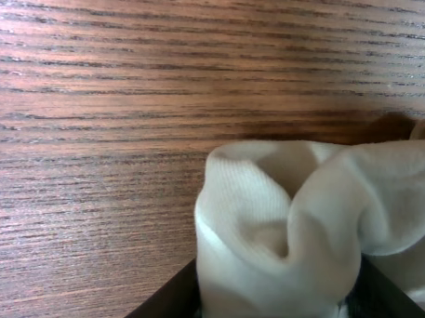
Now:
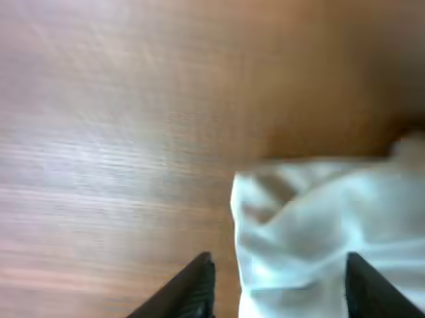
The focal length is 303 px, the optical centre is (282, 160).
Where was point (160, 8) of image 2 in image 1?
out of view
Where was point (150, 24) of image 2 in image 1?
out of view
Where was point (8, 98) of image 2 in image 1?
out of view
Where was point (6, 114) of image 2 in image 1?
out of view
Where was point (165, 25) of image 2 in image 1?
out of view
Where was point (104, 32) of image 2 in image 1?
out of view
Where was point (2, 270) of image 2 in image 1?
out of view
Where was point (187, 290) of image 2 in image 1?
on the gripper
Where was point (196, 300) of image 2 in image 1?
on the gripper
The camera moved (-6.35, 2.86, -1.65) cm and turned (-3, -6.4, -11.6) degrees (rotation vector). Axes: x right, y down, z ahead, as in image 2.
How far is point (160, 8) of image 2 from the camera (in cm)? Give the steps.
Match in image 1: out of view, so can't triangulate
Estimated depth: about 9.1 cm
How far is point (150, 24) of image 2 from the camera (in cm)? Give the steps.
Match in image 1: out of view, so can't triangulate
Estimated depth: about 9.3 cm
